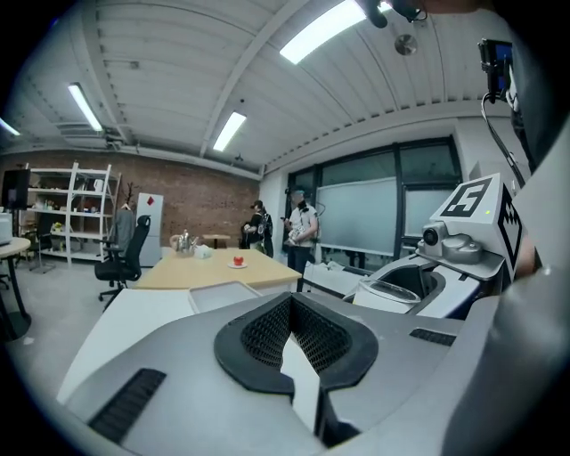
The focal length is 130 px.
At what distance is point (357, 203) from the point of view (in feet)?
7.316

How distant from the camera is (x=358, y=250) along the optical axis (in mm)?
2168

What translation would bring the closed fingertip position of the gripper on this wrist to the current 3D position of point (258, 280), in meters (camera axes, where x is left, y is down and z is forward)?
(0.193, 0.281, 0.674)

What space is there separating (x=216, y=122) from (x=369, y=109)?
2.534 m

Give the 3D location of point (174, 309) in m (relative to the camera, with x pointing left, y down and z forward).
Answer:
(0.419, 0.307, 0.355)

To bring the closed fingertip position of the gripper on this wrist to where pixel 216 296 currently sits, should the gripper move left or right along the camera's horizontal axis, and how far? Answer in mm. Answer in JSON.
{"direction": "left", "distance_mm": 312}

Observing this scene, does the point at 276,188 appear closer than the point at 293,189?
No

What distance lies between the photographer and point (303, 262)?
1667 mm

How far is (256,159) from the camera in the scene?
3.501 metres

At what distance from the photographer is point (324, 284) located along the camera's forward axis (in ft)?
7.709

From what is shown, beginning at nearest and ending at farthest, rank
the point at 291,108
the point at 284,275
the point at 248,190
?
the point at 284,275, the point at 291,108, the point at 248,190

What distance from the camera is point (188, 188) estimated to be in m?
2.908

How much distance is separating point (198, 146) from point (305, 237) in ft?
10.891

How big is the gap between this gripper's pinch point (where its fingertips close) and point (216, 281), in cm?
73.9

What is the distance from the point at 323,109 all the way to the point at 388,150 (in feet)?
4.155

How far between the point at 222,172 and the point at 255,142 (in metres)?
1.417

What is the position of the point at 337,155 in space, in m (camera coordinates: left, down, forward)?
(-0.975, -1.403, 2.425)

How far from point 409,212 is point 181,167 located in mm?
4815

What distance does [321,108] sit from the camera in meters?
1.595

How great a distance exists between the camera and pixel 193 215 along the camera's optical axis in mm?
3041

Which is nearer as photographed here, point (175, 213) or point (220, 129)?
point (220, 129)

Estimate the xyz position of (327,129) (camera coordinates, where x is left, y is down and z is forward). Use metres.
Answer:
(-0.685, -1.723, 2.066)

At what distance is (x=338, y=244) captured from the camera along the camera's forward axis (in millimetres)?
2475

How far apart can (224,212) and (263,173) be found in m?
1.594

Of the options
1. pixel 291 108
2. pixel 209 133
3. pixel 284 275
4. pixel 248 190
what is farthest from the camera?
pixel 248 190

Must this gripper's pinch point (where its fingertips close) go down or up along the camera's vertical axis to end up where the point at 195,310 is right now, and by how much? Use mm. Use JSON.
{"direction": "down", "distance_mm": 238}

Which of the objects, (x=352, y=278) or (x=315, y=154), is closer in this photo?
(x=352, y=278)
